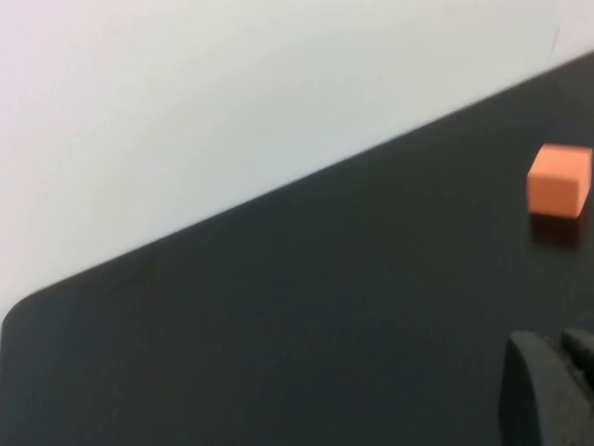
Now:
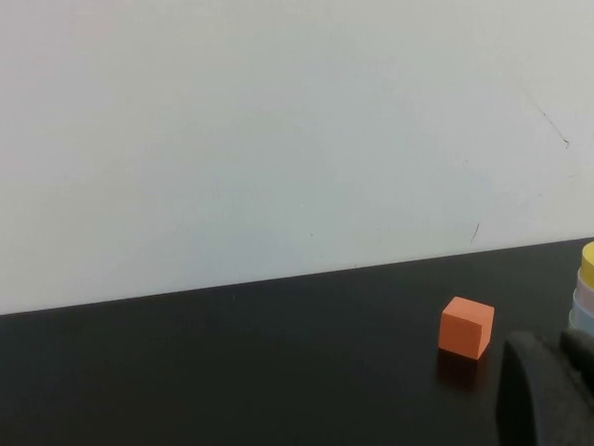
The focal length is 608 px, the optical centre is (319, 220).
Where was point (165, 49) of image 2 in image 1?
out of view
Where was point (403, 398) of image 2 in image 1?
[499, 287]
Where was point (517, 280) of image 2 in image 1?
out of view
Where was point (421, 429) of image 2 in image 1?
[525, 323]
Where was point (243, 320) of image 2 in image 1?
[312, 226]
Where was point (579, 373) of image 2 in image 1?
on the gripper
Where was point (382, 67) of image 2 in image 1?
out of view
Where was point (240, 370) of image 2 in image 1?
[320, 289]
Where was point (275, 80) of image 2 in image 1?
out of view
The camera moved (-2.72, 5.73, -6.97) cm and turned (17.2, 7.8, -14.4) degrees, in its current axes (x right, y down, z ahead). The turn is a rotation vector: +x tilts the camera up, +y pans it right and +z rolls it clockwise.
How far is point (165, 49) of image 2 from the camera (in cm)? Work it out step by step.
Same point in image 1: out of view, so can't triangulate
Estimated depth ≈ 55.7 cm
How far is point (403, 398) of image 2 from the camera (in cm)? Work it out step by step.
Same point in image 1: (499, 287)
Lens distortion: small
With the camera's turn undone = (499, 287) rotated by (-17.2, -7.8, 14.4) degrees = (377, 514)
Shift in y = 514 - 398 = 116 px
Pixels from centre = 514 - 220 = 294 px
Depth = (focal length · move down - pixels from centre · move ahead) / shift = (608 · 5.73 - 294 · (-6.97)) / 116 = (3483.84 - (-2049.18)) / 116 = 5533.02 / 116 = 47.7 cm
